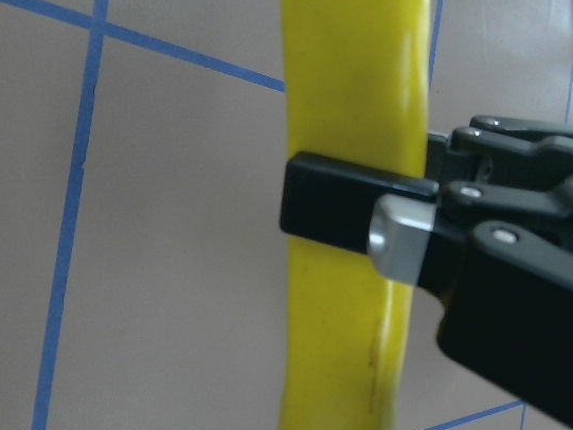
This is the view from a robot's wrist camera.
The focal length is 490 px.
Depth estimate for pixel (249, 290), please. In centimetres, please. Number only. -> 47.4
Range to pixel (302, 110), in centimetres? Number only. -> 13.0
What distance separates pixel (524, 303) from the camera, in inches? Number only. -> 3.4
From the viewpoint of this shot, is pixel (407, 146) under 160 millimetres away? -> yes
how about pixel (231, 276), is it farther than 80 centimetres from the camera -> no
